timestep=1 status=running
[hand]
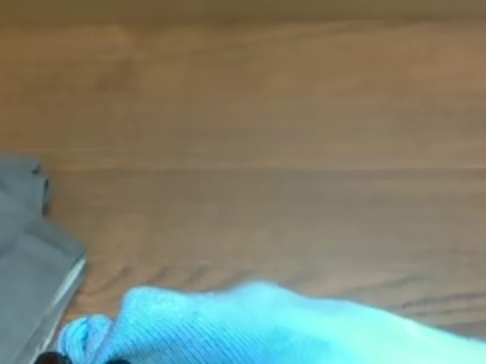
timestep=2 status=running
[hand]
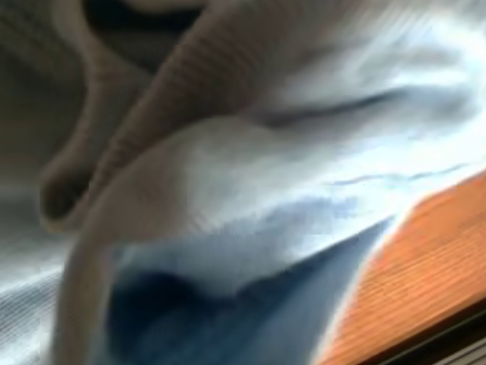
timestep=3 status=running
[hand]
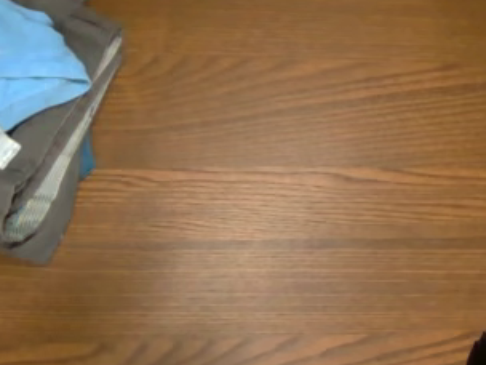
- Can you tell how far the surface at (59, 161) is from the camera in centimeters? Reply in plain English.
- The surface at (59, 161) sits about 44.6 cm away.
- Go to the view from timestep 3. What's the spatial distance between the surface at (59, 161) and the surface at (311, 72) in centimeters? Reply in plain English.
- 27.6 cm
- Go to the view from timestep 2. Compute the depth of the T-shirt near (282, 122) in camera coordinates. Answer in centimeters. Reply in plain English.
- It's 8.6 cm away.
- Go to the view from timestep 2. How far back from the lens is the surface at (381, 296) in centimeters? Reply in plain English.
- The depth is 24.7 cm.
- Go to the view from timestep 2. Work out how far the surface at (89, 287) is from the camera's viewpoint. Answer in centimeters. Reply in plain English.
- The camera is 7.7 cm from the surface at (89, 287).
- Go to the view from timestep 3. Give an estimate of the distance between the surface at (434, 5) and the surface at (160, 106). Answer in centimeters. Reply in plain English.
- My estimate is 33.7 cm.
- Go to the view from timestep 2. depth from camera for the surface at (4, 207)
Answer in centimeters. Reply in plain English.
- Roughly 9.8 cm.
